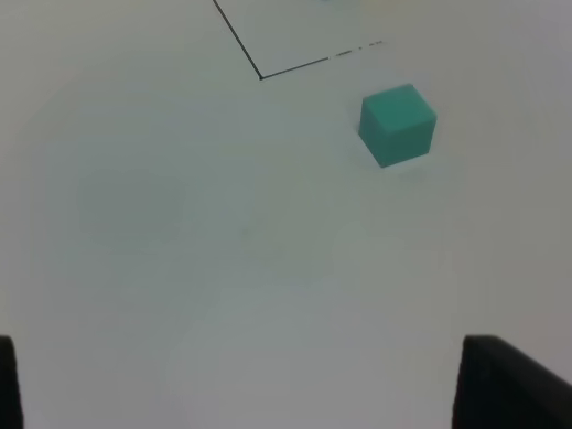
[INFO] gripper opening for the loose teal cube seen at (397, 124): 5.8 cm
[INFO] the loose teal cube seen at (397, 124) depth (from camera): 47.2 cm
